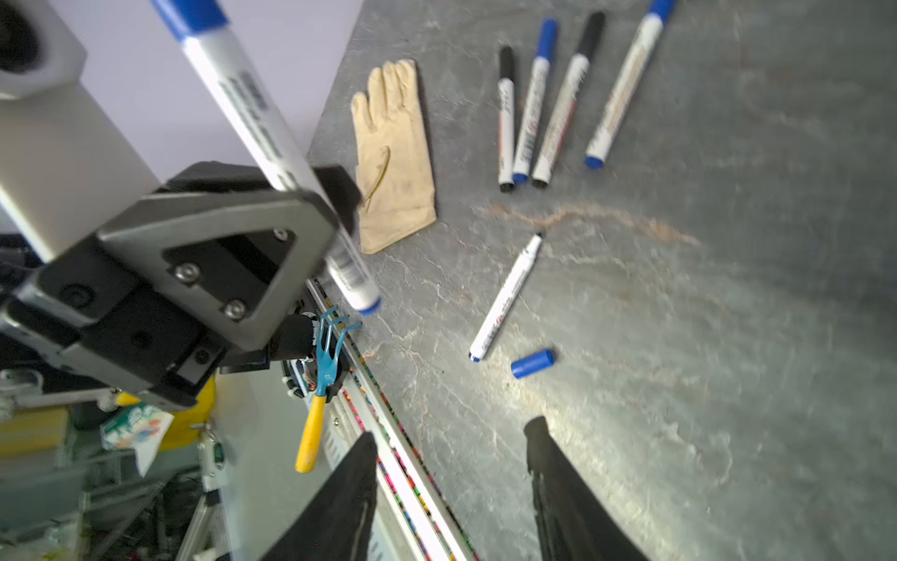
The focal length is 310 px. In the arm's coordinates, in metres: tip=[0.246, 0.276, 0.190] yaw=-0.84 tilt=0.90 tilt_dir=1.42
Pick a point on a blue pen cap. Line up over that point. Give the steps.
Blue pen cap: pixel (524, 367)
Spot straight below the gripper: (602, 379)
Offset right in the picture ≈ -0.056 m
Offset up in the picture ≈ 0.005 m
Picture right, in the arm's axes = (cos(yaw), sin(yaw)) = (cos(-0.84), sin(-0.84)) = (0.667, -0.745)
Picture up, in the arm's axes = (-sin(yaw), cos(yaw)) = (0.745, 0.667)
Move = offset right × picture right + offset up × picture up = -0.056 × (0.667, -0.745) + 0.005 × (0.745, 0.667) = (-0.034, 0.045) m
Target = tip + move = (0.246, 0.276) + (-0.034, 0.045) = (0.212, 0.321) m
Distance to move = √((-0.034)² + 0.045²) = 0.056 m
Lined up before moving (within 0.02 m)? 0.056 ≥ 0.02, so no
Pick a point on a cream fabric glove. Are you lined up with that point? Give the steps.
Cream fabric glove: pixel (394, 174)
Spot straight below the gripper: (602, 379)
Offset right in the picture ≈ -0.229 m
Offset up in the picture ≈ 0.220 m
Picture right, in the arm's axes = (cos(yaw), sin(yaw)) = (cos(-0.84), sin(-0.84)) = (0.667, -0.745)
Picture up, in the arm's axes = (-sin(yaw), cos(yaw)) = (0.745, 0.667)
Move = offset right × picture right + offset up × picture up = -0.229 × (0.667, -0.745) + 0.220 × (0.745, 0.667) = (0.011, 0.317) m
Target = tip + move = (0.246, 0.276) + (0.011, 0.317) = (0.257, 0.593) m
Distance to move = √(0.011² + 0.317²) = 0.317 m
Lined up (within 0.02 m)? 0.317 ≥ 0.02, so no
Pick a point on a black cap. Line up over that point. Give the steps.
Black cap: pixel (587, 45)
Spot straight below the gripper: (602, 379)
Offset right in the picture ≈ 0.013 m, ignoring height (the point only appears left of the landing spot because of the viewpoint)
Offset up in the picture ≈ 0.248 m
Picture right, in the arm's axes = (cos(yaw), sin(yaw)) = (cos(-0.84), sin(-0.84)) = (0.667, -0.745)
Picture up, in the arm's axes = (-sin(yaw), cos(yaw)) = (0.745, 0.667)
Move = offset right × picture right + offset up × picture up = 0.013 × (0.667, -0.745) + 0.248 × (0.745, 0.667) = (0.193, 0.156) m
Target = tip + move = (0.246, 0.276) + (0.193, 0.156) = (0.439, 0.432) m
Distance to move = √(0.193² + 0.156²) = 0.248 m
Lined up before moving (within 0.02 m)? 0.248 ≥ 0.02, so no
